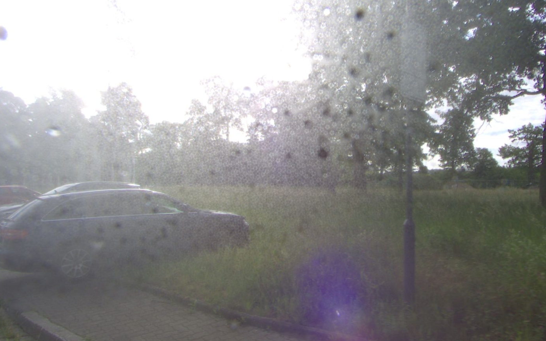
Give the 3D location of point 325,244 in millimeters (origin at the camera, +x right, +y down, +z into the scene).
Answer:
(773, 1048, 5582)

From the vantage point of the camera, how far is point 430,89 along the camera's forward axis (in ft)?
13.0

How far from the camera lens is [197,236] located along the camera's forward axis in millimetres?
7515

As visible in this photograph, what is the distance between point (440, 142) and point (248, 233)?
13.3 metres

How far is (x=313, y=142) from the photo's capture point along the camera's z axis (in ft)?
91.4

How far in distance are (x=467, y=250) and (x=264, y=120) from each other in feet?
210

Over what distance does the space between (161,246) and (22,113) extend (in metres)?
58.6

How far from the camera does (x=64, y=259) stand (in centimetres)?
615

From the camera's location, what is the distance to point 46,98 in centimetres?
6798

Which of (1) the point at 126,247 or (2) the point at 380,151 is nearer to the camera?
(1) the point at 126,247

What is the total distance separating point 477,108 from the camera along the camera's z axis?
20.0 meters

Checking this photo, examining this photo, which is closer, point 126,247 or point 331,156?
point 126,247

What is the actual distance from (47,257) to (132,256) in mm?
1265

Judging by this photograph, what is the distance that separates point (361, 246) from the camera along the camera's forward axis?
5.42m

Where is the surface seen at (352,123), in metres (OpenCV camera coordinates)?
(6.55, -3.70, 31.32)

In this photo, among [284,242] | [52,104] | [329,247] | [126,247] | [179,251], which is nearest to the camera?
[329,247]

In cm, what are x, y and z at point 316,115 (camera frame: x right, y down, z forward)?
(325, -393, 2854)

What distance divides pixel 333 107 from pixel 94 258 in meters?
24.1

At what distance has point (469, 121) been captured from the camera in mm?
21002

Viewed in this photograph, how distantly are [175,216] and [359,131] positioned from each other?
84.3 ft

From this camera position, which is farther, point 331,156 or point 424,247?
point 331,156

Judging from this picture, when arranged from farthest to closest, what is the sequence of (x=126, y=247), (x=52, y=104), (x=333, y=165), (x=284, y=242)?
1. (x=52, y=104)
2. (x=333, y=165)
3. (x=126, y=247)
4. (x=284, y=242)

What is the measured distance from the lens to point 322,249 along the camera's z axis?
544 cm
